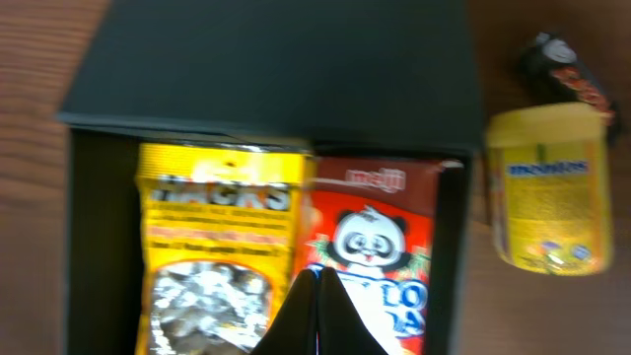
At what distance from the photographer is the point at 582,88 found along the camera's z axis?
0.199 metres

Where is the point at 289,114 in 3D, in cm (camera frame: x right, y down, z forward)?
(-1.1, -2.9, 15.3)

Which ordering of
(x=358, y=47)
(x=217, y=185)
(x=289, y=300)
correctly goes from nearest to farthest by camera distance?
(x=289, y=300) < (x=358, y=47) < (x=217, y=185)

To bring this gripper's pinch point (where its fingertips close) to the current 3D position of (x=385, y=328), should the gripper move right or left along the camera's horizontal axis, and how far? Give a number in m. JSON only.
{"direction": "right", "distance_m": 0.035}

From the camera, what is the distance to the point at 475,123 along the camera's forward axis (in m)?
0.150

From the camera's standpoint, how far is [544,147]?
6.68 inches

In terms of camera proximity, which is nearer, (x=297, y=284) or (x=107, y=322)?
(x=297, y=284)

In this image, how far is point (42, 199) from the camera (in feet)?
0.784

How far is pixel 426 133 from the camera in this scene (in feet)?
0.487

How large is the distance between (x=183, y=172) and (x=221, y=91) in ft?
0.256

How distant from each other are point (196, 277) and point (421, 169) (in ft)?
0.487

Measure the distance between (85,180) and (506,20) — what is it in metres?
0.280

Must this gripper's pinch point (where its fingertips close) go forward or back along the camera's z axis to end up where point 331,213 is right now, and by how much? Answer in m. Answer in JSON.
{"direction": "forward", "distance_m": 0.060}

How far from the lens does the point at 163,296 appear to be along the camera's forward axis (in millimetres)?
200

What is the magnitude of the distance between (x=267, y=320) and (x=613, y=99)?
10.87 inches

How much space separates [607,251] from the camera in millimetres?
169

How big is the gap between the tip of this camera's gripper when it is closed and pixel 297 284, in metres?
0.016

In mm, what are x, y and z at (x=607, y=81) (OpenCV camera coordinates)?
(202, -65, 217)

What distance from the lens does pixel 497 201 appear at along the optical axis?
191mm

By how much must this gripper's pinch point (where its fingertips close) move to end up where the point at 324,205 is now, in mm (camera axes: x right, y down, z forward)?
(6, -20, 62)

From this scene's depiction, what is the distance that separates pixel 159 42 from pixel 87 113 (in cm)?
5.2

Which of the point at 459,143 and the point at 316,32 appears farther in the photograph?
the point at 316,32

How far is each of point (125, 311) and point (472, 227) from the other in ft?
0.779

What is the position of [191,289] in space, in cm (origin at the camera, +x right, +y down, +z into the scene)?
(-7.5, 7.1, 19.9)

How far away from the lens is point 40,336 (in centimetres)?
24.5

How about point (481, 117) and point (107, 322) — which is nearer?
point (481, 117)

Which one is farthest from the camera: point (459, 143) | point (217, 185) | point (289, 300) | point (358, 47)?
point (217, 185)
